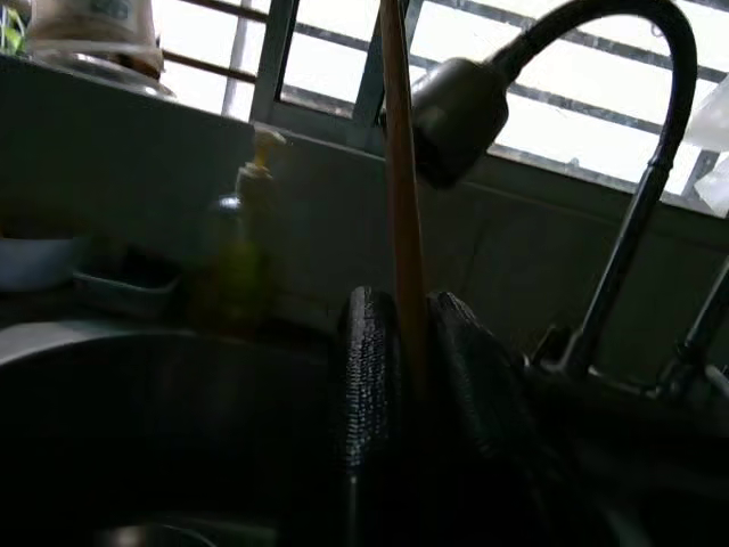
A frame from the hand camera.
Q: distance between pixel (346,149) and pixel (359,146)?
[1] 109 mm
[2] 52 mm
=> [2]
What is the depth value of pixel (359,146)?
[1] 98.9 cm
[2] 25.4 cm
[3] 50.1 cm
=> [3]
